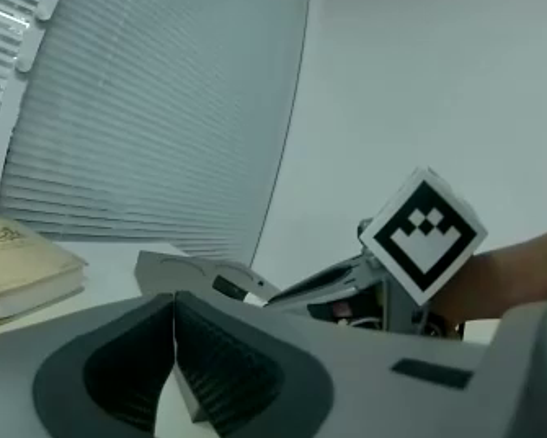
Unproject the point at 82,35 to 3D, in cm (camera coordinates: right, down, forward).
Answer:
(-34.4, -36.4, 29.6)

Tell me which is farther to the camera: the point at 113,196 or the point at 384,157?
the point at 384,157

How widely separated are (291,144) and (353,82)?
0.451 m

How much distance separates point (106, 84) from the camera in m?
0.381

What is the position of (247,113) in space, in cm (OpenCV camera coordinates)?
(-7.9, -38.4, 86.3)

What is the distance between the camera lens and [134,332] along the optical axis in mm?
74

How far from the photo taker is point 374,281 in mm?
191

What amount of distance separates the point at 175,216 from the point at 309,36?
1.185m

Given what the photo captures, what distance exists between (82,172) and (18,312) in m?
0.333

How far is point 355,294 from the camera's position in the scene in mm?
202

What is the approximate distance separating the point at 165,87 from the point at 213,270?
457mm

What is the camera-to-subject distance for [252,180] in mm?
1010

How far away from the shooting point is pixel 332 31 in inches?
47.75

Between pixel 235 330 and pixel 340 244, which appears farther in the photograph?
pixel 340 244

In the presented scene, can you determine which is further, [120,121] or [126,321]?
[120,121]

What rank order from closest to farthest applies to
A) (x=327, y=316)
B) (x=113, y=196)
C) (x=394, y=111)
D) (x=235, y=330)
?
(x=235, y=330)
(x=327, y=316)
(x=113, y=196)
(x=394, y=111)

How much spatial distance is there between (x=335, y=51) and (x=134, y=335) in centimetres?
150.8

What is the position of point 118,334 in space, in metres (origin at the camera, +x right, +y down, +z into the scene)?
(-0.046, 0.039, 0.065)

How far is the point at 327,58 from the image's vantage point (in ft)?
3.956

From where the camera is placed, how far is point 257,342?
0.075m

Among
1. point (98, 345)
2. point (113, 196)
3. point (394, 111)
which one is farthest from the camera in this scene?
point (394, 111)

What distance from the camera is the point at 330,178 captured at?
1186mm

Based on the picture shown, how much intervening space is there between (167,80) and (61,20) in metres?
0.295
